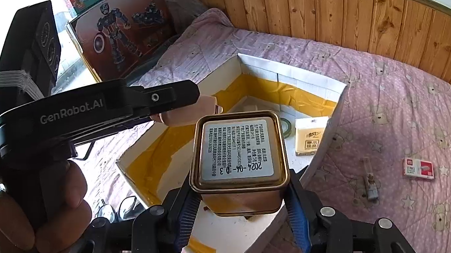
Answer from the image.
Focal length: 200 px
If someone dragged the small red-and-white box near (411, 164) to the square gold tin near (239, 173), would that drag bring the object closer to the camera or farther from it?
Closer.
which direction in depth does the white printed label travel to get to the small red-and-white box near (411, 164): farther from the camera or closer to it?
Farther.
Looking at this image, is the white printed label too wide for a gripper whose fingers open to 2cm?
Yes.
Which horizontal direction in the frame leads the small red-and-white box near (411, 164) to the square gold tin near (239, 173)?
Left.
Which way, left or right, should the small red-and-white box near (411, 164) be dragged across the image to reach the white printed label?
Left.
